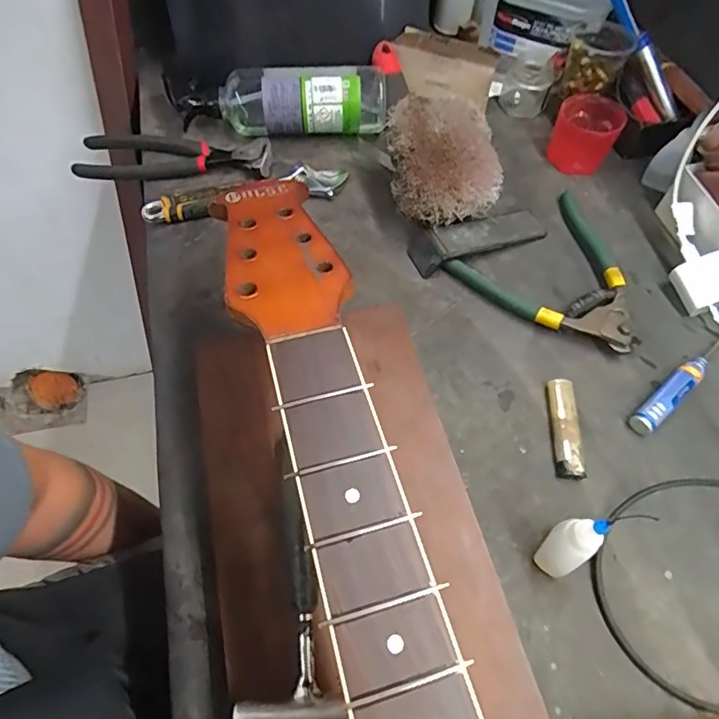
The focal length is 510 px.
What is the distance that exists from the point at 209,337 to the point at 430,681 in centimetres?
31.6

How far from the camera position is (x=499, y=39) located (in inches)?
23.39

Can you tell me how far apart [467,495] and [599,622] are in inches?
4.42

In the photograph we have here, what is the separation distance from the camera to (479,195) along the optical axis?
457mm

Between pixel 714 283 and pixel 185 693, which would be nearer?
pixel 185 693

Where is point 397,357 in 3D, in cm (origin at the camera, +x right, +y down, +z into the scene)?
(3.1, -0.2, 41.5)

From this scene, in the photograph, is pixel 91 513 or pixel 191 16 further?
pixel 191 16

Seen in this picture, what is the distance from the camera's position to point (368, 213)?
20.55 inches

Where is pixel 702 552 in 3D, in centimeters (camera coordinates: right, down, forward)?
(23.8, 13.4, 35.2)

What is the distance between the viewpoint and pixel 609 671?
0.316 meters

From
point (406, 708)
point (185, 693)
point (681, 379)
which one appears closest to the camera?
point (406, 708)

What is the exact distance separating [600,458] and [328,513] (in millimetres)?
252

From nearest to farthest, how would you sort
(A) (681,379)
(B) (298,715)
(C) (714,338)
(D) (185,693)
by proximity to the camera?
(B) (298,715), (D) (185,693), (A) (681,379), (C) (714,338)

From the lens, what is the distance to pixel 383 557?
0.219 metres

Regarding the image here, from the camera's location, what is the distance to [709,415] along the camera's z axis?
0.406m

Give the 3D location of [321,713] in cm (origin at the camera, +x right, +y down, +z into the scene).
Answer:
(-2.0, 18.5, 26.5)

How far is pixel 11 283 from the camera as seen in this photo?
37.43 inches

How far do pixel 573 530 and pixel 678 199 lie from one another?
0.343m

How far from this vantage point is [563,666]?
0.317m

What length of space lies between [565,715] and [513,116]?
592mm

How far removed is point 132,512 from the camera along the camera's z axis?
52.3 cm

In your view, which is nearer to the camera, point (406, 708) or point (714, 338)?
point (406, 708)

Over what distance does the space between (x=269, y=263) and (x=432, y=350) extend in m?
0.175
